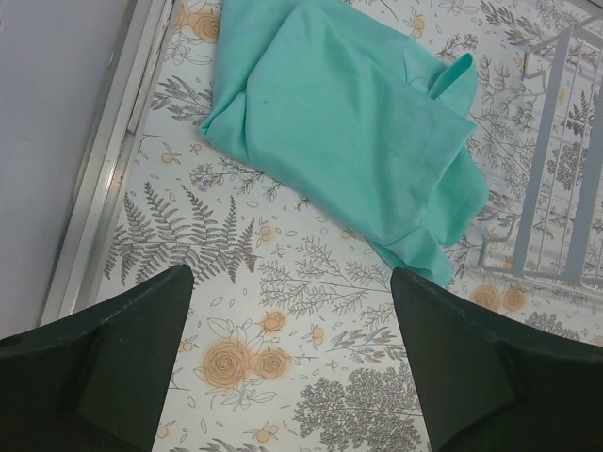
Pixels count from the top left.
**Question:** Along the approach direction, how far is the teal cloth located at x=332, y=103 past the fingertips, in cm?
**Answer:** 21.8

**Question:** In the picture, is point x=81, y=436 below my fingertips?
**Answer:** yes

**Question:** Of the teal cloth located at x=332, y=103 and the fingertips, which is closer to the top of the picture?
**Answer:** the teal cloth located at x=332, y=103

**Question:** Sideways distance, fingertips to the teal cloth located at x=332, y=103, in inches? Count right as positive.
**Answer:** +1.3

